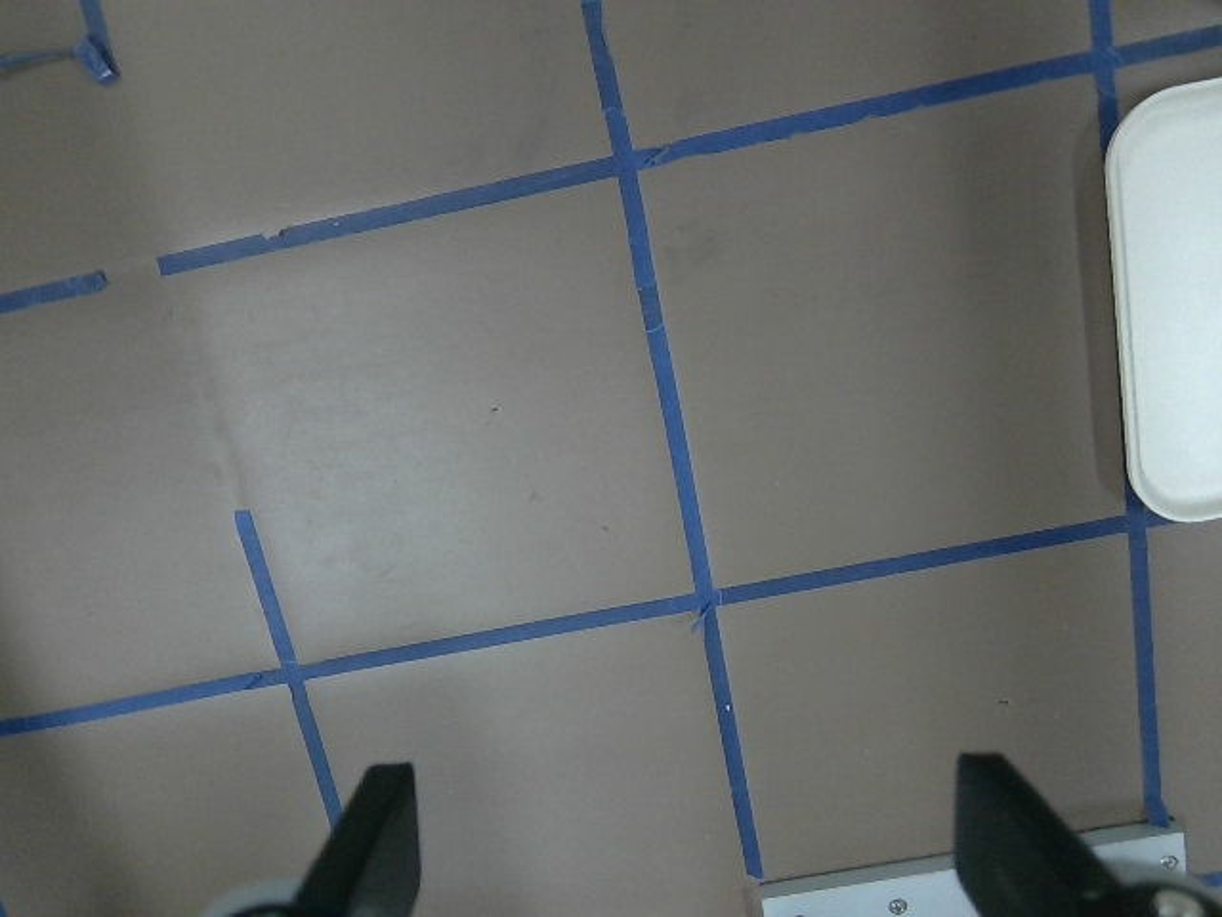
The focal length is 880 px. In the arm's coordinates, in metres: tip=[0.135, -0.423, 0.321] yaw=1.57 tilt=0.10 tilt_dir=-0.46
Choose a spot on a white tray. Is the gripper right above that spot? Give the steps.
White tray: at (1165, 157)
Spot straight below the gripper: (664, 457)
Gap right in the image ≈ 0.250 m
Gap up in the image ≈ 0.151 m
Image right, in the arm's axes = (cos(yaw), sin(yaw)) = (cos(1.57), sin(1.57)) = (0.001, 1.000)
Image up, in the arm's axes = (-sin(yaw), cos(yaw)) = (-1.000, 0.001)
Move = gap right × image right + gap up × image up = 0.250 × (0.001, 1.000) + 0.151 × (-1.000, 0.001) = (-0.151, 0.250) m
New position = tip + move = (0.135, -0.423) + (-0.151, 0.250) = (-0.016, -0.173) m
Distance to move = √((-0.151)² + 0.250²) = 0.292 m
Lined up (within 0.02 m)? 0.292 ≥ 0.02, so no
